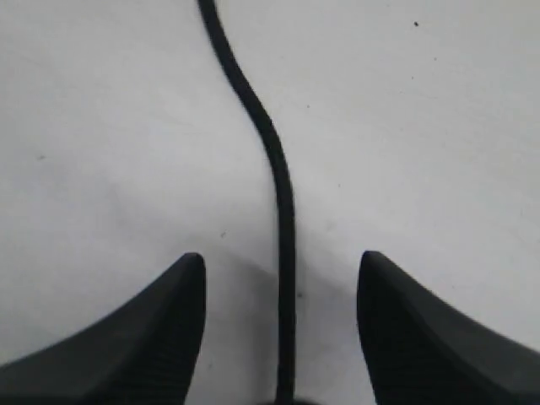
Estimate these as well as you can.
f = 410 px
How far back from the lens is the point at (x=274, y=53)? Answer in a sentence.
Its depth is about 7.2 in.
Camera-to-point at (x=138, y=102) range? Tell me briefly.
Depth: 6.9 in.
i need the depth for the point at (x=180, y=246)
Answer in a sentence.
Its depth is about 6.6 in.
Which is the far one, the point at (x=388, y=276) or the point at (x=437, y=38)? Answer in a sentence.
The more distant is the point at (x=437, y=38).
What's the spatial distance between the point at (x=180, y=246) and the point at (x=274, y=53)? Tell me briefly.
Somewhere around 3.6 in.
